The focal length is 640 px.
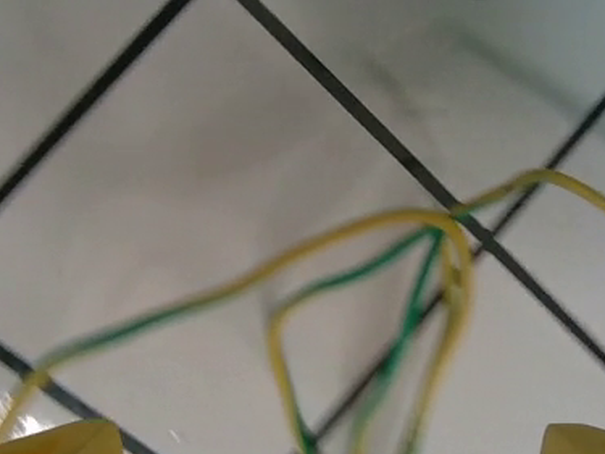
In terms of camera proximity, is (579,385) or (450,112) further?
(579,385)

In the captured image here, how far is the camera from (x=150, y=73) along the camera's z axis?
148 millimetres

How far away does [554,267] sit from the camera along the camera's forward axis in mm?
179

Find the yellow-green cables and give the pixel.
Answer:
(410, 315)

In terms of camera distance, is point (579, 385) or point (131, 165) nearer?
point (131, 165)

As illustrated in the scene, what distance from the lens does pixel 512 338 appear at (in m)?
0.180

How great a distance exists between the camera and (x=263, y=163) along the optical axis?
0.516 feet

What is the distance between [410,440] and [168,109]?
110 mm

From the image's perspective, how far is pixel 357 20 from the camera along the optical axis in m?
0.157

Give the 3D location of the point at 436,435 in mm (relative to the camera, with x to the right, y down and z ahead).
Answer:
(38, 59, 179)

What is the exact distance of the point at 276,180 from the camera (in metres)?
0.158

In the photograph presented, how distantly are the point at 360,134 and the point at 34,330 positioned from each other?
9.2 centimetres

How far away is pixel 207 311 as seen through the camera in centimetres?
16.0

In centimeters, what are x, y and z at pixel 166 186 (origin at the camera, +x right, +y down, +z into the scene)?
(-3.2, -1.0, 15.3)

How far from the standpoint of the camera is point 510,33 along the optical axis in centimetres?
16.6

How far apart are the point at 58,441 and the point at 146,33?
0.096 metres

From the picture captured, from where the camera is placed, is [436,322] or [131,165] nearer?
[131,165]

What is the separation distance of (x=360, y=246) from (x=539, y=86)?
0.214ft
